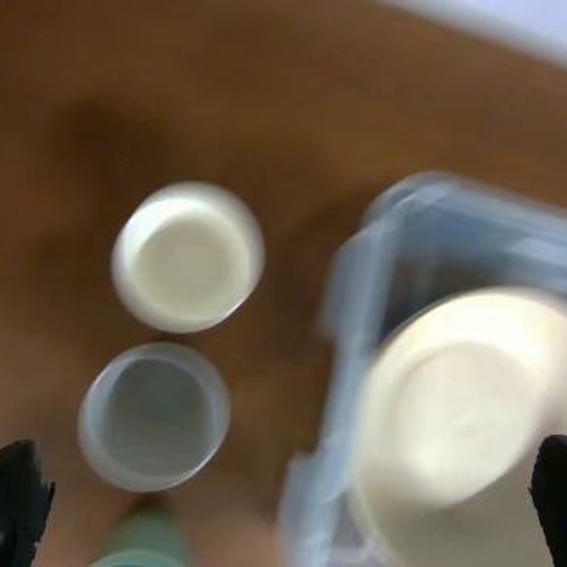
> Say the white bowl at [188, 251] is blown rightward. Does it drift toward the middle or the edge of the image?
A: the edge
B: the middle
B
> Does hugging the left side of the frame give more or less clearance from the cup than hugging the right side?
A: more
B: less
B
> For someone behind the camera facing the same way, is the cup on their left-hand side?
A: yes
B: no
A
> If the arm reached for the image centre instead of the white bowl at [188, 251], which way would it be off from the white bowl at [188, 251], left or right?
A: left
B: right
B
